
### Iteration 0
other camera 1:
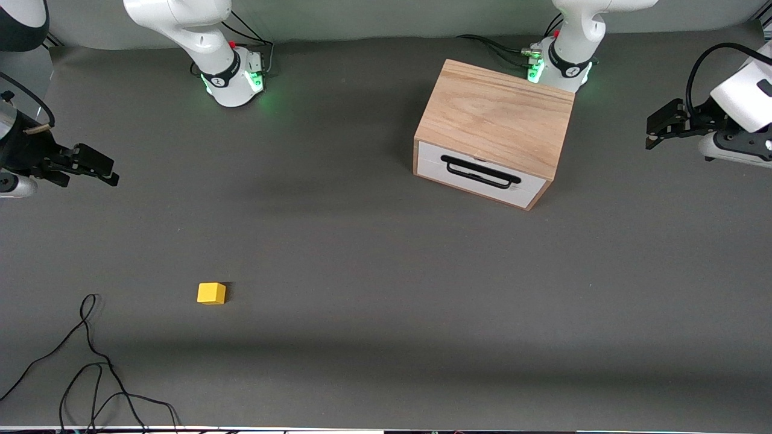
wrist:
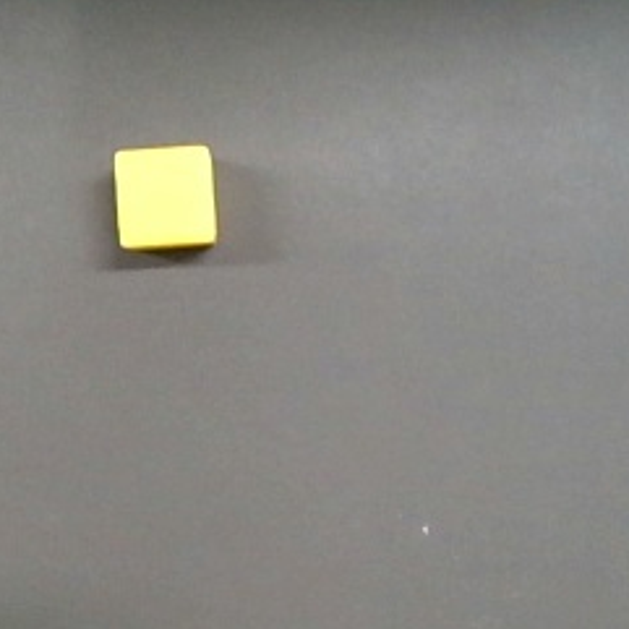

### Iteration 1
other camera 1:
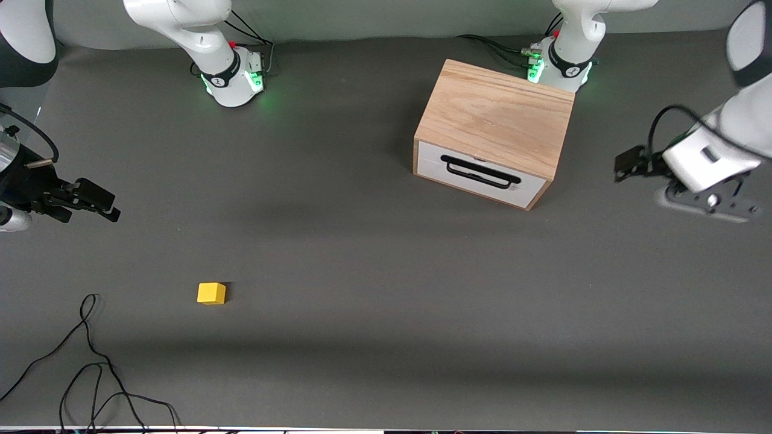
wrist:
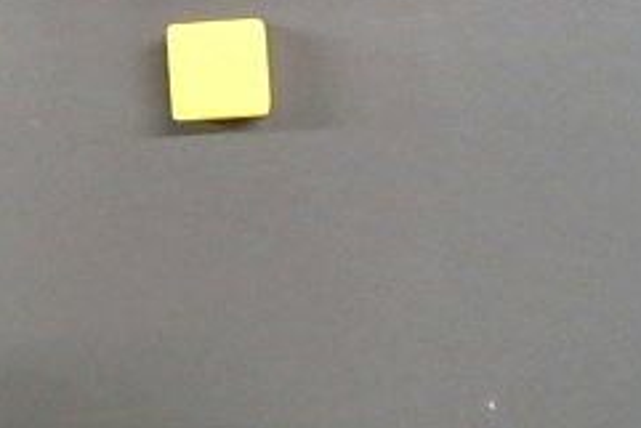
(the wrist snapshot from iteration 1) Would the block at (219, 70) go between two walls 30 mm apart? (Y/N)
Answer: N
